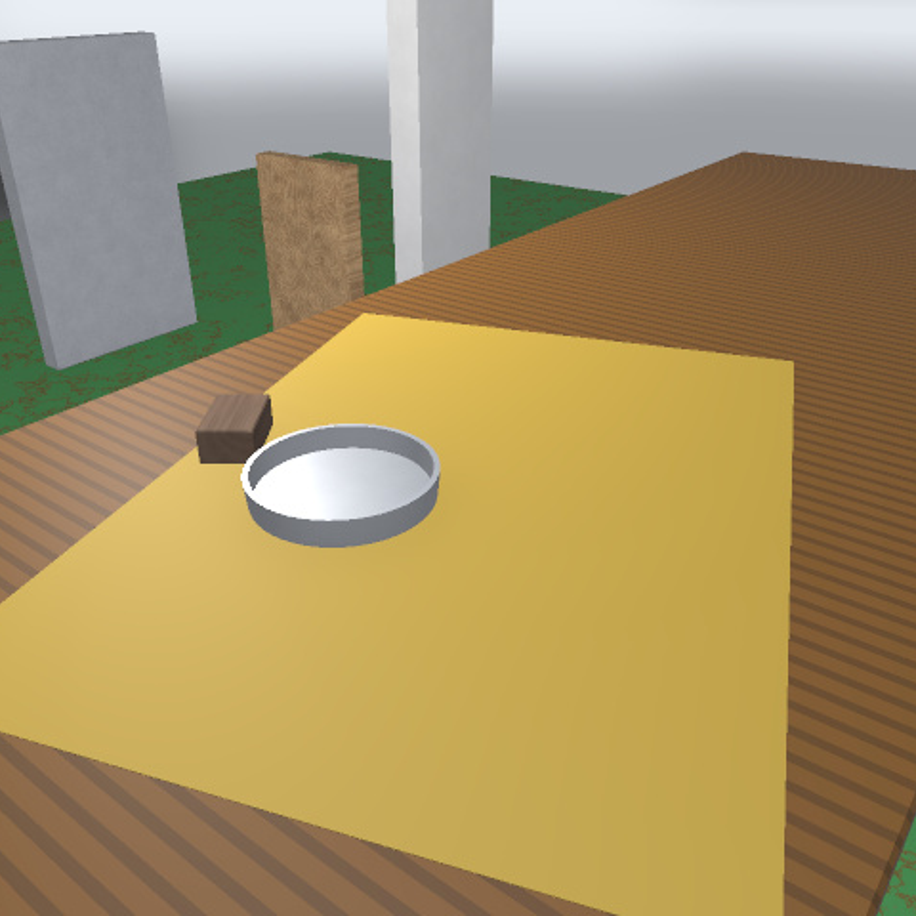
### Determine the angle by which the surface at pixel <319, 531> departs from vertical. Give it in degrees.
5°.

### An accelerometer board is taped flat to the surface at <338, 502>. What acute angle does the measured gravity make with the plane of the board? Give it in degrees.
90°.

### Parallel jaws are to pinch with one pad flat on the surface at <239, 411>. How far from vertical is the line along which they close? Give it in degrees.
0°.

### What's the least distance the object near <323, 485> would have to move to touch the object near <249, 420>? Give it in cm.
1.1 cm.

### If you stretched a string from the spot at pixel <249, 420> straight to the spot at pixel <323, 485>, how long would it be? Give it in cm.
6.6 cm.

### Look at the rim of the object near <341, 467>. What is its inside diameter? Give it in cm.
9.8 cm.

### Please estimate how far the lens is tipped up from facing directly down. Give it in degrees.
61°.

